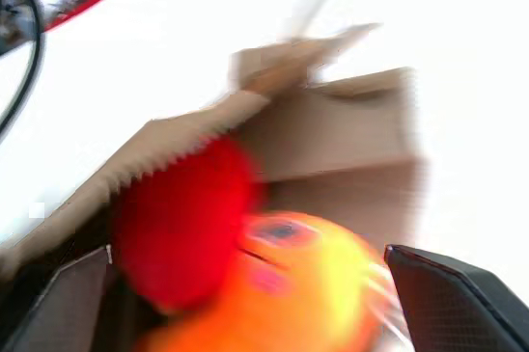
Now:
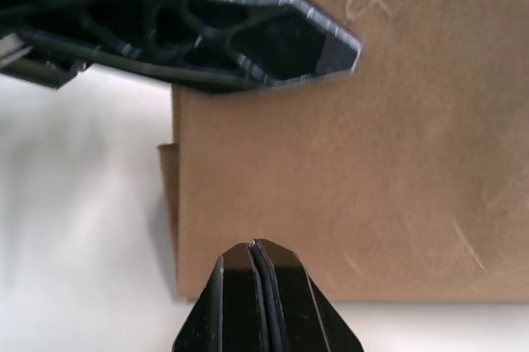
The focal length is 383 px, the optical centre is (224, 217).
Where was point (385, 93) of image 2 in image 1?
out of view
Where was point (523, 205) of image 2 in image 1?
out of view
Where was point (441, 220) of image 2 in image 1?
out of view
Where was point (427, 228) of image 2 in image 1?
out of view
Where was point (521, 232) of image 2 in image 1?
out of view
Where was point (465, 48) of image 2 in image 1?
out of view
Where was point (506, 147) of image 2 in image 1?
out of view
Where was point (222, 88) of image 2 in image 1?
moved
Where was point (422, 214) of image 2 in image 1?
out of view
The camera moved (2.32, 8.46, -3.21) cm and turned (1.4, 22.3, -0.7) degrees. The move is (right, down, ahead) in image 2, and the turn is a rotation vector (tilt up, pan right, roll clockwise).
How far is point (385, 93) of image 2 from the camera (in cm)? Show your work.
Match in image 1: out of view, so can't triangulate
Estimated depth: about 9.5 cm
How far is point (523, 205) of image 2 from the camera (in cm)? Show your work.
Match in image 1: out of view, so can't triangulate
Estimated depth: about 10.8 cm
